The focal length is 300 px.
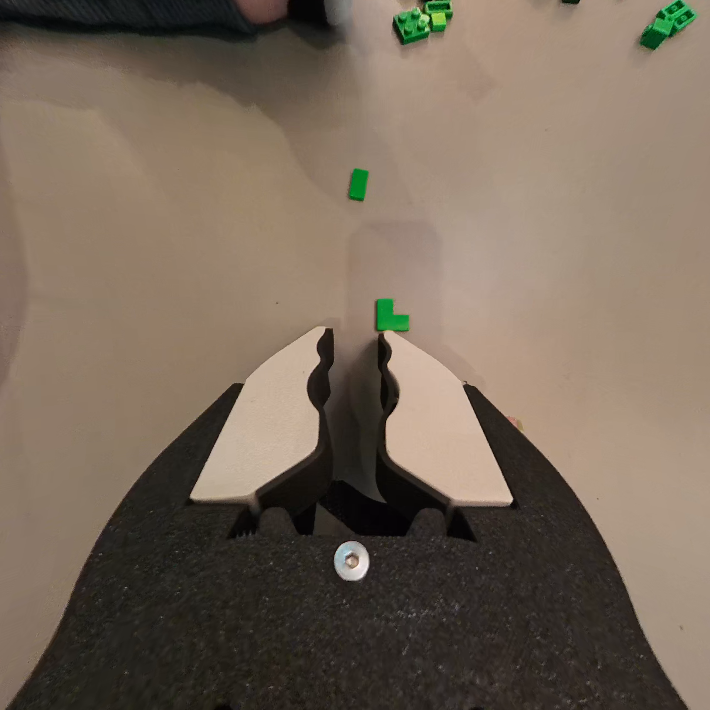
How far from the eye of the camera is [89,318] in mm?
146

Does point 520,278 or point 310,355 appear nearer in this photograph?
point 310,355

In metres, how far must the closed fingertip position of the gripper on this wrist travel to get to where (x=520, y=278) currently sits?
0.093

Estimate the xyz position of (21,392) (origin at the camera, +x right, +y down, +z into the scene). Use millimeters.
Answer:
(-157, 18, 140)

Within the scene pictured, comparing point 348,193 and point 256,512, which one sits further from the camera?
point 348,193

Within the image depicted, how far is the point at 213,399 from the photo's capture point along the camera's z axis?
0.144 m

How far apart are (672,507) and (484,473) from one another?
0.153m

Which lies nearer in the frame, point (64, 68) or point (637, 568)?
point (637, 568)

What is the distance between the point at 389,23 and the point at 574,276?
17.8cm

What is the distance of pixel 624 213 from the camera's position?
0.534ft

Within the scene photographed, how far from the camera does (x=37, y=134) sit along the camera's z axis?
156 millimetres

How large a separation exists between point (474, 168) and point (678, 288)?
0.413 feet

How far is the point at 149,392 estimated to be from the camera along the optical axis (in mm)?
143

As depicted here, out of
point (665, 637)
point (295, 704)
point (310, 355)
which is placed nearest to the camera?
point (295, 704)

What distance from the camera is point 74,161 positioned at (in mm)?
155

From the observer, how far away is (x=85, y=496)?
13.6 cm

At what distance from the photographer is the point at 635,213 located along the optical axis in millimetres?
163

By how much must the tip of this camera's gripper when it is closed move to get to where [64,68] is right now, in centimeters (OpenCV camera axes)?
(-15.7, -14.5, 1.7)

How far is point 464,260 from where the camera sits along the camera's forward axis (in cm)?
15.7

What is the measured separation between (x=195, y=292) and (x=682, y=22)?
0.316 meters

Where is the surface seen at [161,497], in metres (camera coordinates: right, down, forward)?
(-0.040, 0.030, 0.062)

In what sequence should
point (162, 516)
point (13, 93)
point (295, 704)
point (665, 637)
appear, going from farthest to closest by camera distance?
point (13, 93) > point (665, 637) > point (162, 516) > point (295, 704)

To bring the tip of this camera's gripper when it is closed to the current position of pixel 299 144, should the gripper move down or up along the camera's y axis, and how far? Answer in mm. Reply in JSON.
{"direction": "up", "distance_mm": 104}

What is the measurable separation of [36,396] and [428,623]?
18.9 centimetres

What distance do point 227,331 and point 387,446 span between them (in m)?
0.108

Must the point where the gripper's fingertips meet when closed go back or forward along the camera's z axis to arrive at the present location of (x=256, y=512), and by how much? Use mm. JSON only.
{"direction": "back", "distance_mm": 81}

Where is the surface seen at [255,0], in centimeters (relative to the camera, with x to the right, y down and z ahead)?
(-5.0, -17.6, 14.8)
